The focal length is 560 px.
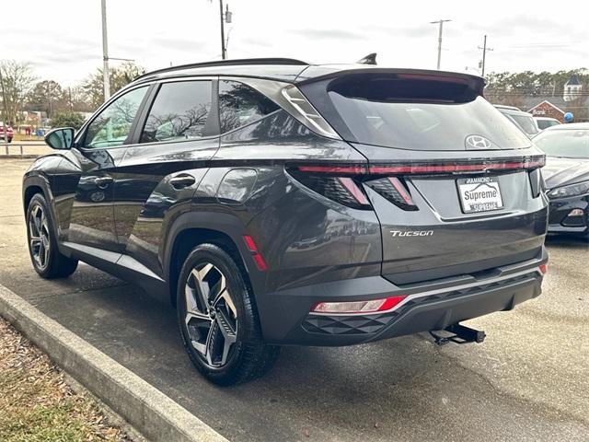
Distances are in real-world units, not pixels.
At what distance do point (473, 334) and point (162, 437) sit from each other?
1717 millimetres

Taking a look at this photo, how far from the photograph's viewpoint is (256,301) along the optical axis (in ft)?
9.01

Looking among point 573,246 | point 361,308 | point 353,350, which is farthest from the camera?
point 573,246

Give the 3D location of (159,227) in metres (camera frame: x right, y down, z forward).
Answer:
(-0.81, 0.04, 3.38)

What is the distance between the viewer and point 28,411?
9.20ft

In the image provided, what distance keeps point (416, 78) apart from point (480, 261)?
0.99 metres

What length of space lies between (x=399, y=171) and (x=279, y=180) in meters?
0.55

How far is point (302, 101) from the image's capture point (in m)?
2.72

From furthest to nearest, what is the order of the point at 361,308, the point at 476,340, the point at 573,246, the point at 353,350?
the point at 573,246
the point at 353,350
the point at 476,340
the point at 361,308

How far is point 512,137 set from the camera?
3.12 m

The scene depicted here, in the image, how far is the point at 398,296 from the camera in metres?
2.51

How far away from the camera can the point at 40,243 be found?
5078mm

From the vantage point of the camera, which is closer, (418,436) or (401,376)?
(418,436)

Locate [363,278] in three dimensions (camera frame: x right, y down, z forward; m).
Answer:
(0.31, 0.25, 2.47)

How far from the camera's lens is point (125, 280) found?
12.8ft

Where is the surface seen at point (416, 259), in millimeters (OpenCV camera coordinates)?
(553, 173, 2547)

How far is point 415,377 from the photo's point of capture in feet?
10.9

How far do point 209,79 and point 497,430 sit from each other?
2508mm

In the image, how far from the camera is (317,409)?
116 inches

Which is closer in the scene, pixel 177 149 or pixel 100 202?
pixel 177 149

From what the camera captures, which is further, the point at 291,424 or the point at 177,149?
the point at 177,149

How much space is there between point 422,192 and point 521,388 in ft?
4.71

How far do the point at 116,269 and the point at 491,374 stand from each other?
2.56m
